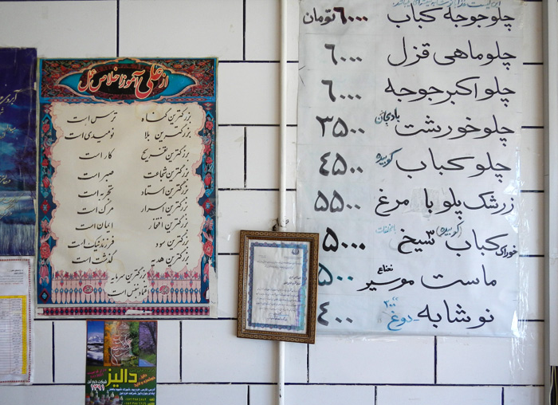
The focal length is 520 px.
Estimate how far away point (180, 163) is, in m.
1.390
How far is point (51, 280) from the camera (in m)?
1.388
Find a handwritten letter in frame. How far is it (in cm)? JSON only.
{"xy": [277, 285], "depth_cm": 138.3}
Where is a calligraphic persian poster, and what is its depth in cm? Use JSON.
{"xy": [127, 187], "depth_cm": 138.9}
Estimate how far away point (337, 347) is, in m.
1.383
